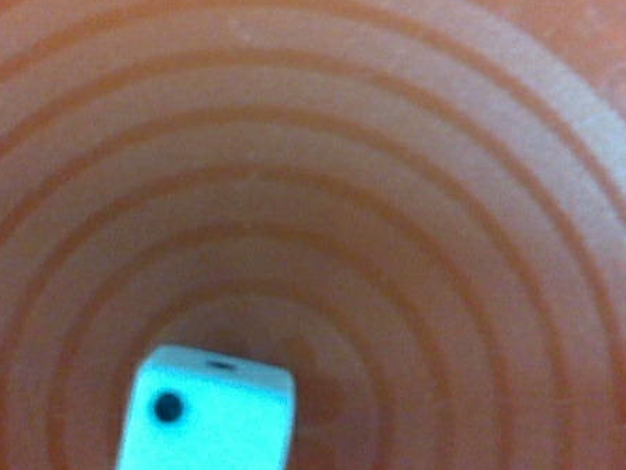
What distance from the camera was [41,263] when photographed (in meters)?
0.10

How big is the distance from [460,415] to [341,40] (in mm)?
46

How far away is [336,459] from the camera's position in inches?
3.99

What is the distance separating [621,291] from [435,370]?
0.02m

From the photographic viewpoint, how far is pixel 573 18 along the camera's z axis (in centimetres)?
10.1

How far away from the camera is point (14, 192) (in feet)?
0.33

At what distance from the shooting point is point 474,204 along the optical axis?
101 mm

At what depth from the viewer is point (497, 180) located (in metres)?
0.10

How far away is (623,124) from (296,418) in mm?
51

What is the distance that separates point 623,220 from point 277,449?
49mm

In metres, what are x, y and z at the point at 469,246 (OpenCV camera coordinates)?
(0.018, 0.001, 0.101)

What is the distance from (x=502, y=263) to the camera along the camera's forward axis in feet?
0.33

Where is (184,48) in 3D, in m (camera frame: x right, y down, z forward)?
(-0.015, -0.022, 0.100)

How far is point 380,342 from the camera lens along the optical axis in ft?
0.33

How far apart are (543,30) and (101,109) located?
53 mm

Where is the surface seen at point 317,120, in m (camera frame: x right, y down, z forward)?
(0.001, -0.014, 0.101)

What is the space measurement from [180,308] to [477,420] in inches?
1.45

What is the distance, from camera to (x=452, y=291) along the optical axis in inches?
3.99
